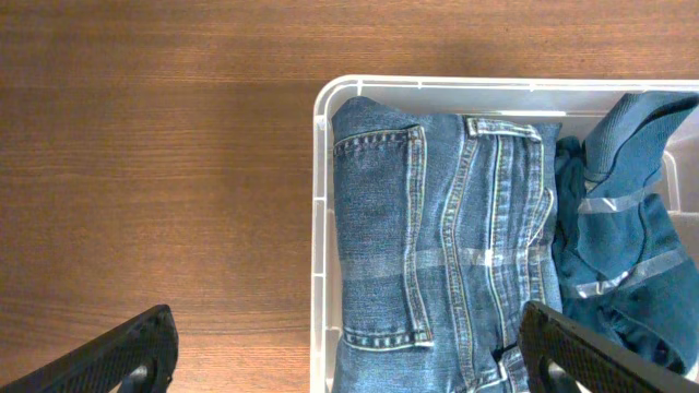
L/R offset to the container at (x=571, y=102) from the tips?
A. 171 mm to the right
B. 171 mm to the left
A
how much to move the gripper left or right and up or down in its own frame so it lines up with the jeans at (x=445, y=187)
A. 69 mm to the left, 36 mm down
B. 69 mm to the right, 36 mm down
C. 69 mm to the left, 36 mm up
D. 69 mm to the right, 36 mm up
B
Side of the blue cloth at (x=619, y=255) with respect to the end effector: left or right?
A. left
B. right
B
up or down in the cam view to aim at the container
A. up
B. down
A
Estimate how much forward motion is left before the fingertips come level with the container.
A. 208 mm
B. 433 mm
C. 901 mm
A
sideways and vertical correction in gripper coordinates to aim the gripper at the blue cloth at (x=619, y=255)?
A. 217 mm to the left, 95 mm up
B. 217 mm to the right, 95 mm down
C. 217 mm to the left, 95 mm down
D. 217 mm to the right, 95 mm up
B
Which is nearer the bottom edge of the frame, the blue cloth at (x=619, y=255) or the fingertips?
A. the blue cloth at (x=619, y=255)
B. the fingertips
B
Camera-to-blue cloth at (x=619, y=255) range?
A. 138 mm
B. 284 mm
B
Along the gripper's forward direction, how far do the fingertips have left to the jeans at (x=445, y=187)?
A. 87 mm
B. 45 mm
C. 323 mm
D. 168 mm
D
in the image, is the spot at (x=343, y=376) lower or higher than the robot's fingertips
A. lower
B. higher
A
